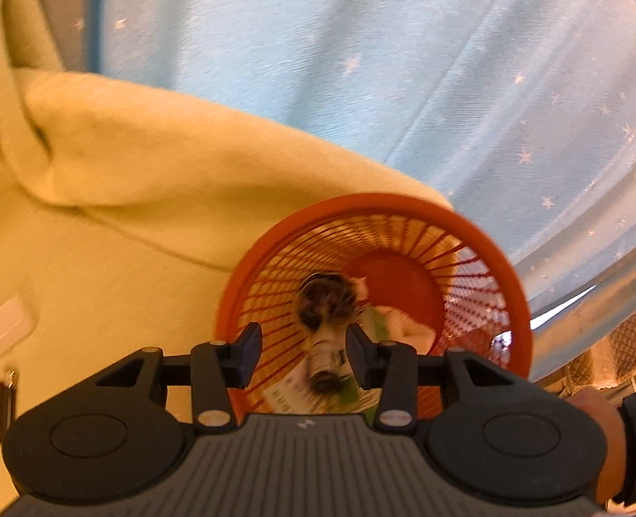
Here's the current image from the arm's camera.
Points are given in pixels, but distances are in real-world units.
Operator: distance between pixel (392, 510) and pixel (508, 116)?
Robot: About 494 millimetres, straight-line.
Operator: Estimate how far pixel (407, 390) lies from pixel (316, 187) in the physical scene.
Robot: Straight line: 222 millimetres.
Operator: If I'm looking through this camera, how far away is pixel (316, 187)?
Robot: The camera is 274 millimetres from pixel (316, 187).
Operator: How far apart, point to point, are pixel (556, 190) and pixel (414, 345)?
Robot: It comes to 343 millimetres.
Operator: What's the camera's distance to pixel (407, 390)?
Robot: 76 millimetres or so.
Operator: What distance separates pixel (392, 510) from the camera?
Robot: About 39 millimetres.
